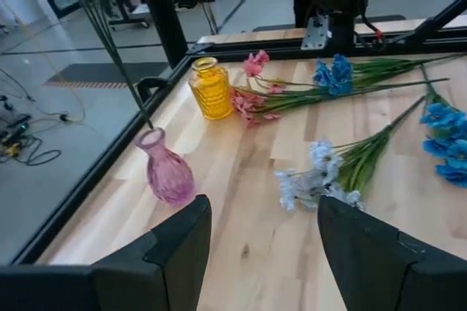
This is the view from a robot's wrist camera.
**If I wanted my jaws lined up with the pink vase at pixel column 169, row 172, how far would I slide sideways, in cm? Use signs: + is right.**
-10.2

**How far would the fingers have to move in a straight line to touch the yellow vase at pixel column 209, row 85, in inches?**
16.1

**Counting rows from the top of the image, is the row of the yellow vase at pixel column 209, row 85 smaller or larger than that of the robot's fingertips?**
smaller

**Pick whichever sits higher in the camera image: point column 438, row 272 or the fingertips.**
the fingertips

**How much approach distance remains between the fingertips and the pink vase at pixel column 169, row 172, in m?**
0.238

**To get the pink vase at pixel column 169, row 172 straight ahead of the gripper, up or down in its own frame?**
down

